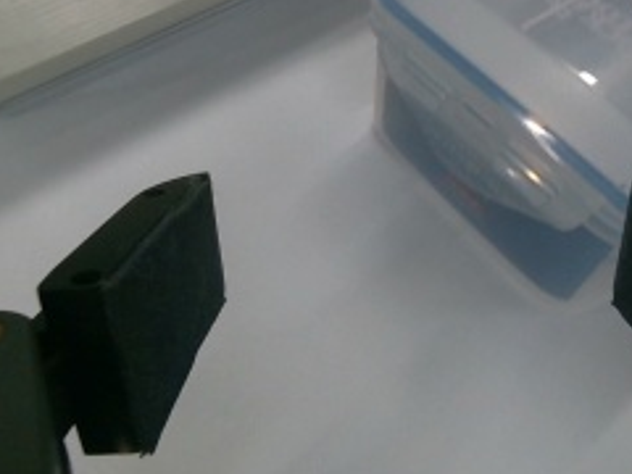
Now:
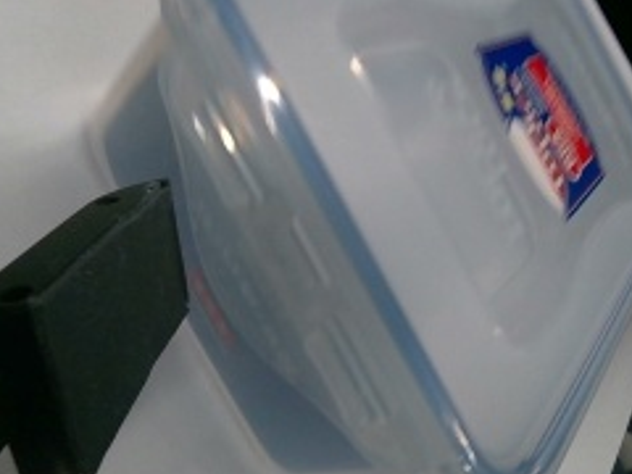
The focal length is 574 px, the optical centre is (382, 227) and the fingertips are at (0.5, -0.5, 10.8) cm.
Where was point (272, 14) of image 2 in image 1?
[425, 2]
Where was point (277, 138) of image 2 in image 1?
[440, 60]
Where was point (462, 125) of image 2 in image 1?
[583, 9]
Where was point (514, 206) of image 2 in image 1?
out of view
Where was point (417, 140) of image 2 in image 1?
[541, 31]
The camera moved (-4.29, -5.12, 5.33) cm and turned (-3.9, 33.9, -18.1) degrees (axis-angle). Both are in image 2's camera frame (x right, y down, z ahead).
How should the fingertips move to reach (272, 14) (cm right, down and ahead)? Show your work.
In image 1: (425, 2)
Lens distortion: small
Corrected for the turn = (425, 2) rotated by (3.9, -33.9, 18.1) degrees = (150, -102)
Shift in x = 150 - 272 = -122 px
Pixels from centre = 150 - 382 = -232 px
Depth = (focal length * move right - pixels from centre * move ahead) / shift = (574 * (-4.29) - (-232) * 5.33) / (-122) = (-2462.46 - (-1236.56)) / (-122) = -1225.9 / (-122) = 10.0 cm
Right of the camera = (x - centre x) * depth / focal length = (272 - 382) * 10.0 / 574 = -1.9 cm
Down from the camera = (y - centre y) * depth / focal length = (14 - 227) * 10.0 / 574 = -3.7 cm
Offset = (right, down, depth) - fingertips = (-1.9, -3.7, 10.0) - (0.5, -0.5, 10.8) = (-2.4, -3.2, -0.8) cm
Would the fingertips close on that exact spot? no
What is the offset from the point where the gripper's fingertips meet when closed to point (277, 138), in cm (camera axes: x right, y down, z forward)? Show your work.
In image 1: (440, 60)
Lens distortion: small
Corrected for the turn = (440, 60) rotated by (3.9, -33.9, 18.1) degrees = (146, -31)
Shift in y = -31 - 138 = -169 px
Pixels from centre = -31 - 227 = -258 px
Depth = (focal length * move down - pixels from centre * move ahead) / shift = (574 * (-5.12) - (-258) * 5.33) / (-169) = (-2938.88 - (-1375.14)) / (-169) = -1563.74 / (-169) = 9.3 cm
Right of the camera = (x - centre x) * depth / focal length = (277 - 382) * 9.3 / 574 = -1.7 cm
Down from the camera = (y - centre y) * depth / focal length = (138 - 227) * 9.3 / 574 = -1.4 cm
Offset = (right, down, depth) - fingertips = (-1.7, -1.4, 9.3) - (0.5, -0.5, 10.8) = (-2.2, -0.9, -1.5) cm
Would the fingertips close on that exact spot? maybe
